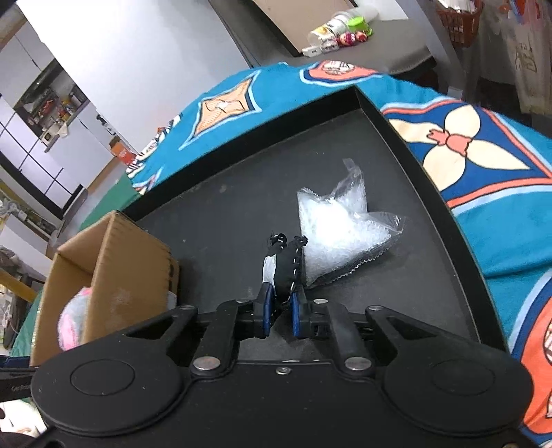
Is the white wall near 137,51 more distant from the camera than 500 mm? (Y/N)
Y
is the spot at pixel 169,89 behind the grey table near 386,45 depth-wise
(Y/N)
Y
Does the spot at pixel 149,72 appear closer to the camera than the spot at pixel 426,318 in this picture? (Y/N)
N
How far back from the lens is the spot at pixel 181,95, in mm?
1305 mm
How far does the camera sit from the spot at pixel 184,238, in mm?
279 mm
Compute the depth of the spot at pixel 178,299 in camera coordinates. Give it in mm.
236 mm
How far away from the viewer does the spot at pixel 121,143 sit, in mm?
1687 mm
